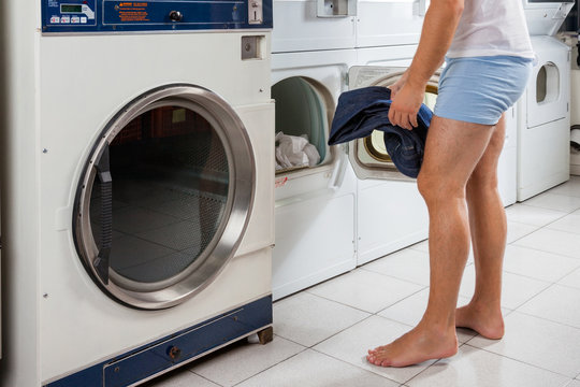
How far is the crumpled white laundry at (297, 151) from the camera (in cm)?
279.9
